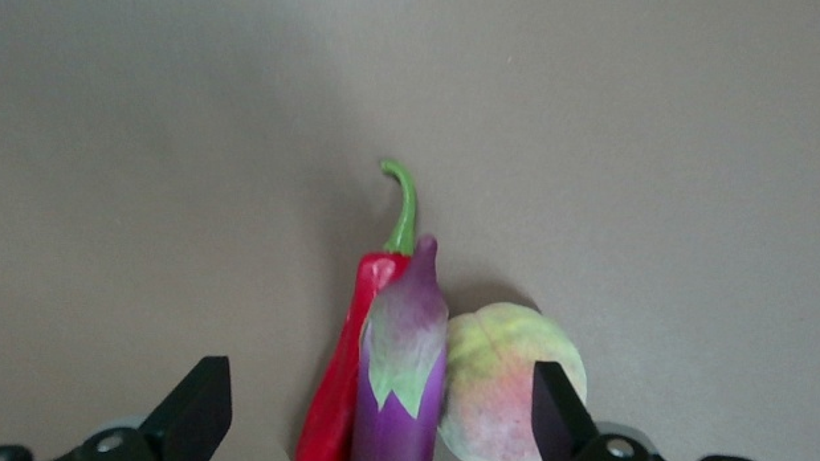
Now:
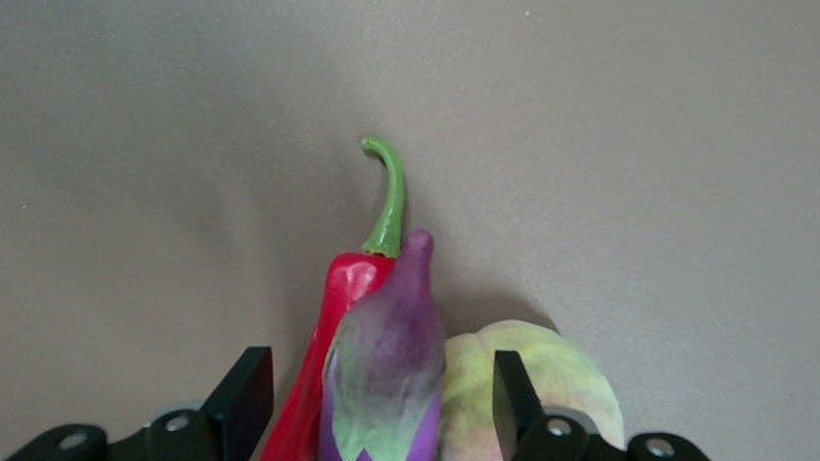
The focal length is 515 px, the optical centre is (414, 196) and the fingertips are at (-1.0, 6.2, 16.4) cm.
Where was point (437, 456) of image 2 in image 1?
[444, 400]
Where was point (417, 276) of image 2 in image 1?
[426, 267]
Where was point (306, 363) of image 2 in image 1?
[342, 335]
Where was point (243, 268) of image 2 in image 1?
[288, 263]
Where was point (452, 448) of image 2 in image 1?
[455, 394]
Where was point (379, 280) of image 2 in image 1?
[398, 273]
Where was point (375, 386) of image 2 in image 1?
[399, 344]
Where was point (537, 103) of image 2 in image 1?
[519, 131]
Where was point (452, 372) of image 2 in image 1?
[455, 341]
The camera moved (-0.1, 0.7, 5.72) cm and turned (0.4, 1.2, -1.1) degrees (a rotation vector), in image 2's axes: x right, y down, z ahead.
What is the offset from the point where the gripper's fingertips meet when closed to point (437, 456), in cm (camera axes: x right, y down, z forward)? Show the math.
Match in image 1: (444, 400)
Lens distortion: small
Corrected for the turn = (444, 400) rotated by (-0.4, -1.2, 1.1) degrees = (429, 404)
Shift in y = 404 - 456 = -52 px
Pixels from centre = 404 - 196 = 208 px
Depth = (focal length * move down - pixels from centre * move ahead) / shift = (515 * 0.7 - 208 * 5.72) / (-52) = (360.5 - 1189.76) / (-52) = -829.26 / (-52) = 15.9 cm
Right of the camera = (x - centre x) * depth / focal length = (437 - 414) * 15.9 / 515 = 0.7 cm
Down from the camera = (y - centre y) * depth / focal length = (456 - 196) * 15.9 / 515 = 8.0 cm
From the fingertips = (right, down, depth) - fingertips = (0.7, 8.0, 15.9) - (-1.0, 6.2, 16.4) = (1.7, 1.8, -0.5) cm
Would the fingertips close on that exact spot? no
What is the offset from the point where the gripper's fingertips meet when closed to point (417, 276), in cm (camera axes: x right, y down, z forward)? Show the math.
Match in image 1: (426, 267)
Lens distortion: small
Corrected for the turn = (426, 267) rotated by (-0.4, -1.2, 1.1) degrees = (414, 271)
Shift in y = 271 - 276 = -5 px, too small to triangulate
Depth by eye ~ 16.1 cm
Right of the camera = (x - centre x) * depth / focal length = (417 - 414) * 16.1 / 515 = 0.1 cm
Down from the camera = (y - centre y) * depth / focal length = (276 - 196) * 16.1 / 515 = 2.5 cm
From the fingertips = (right, down, depth) - fingertips = (0.1, 2.5, 16.1) - (-1.0, 6.2, 16.4) = (1.1, -3.7, -0.3) cm
Would the fingertips close on that exact spot? no
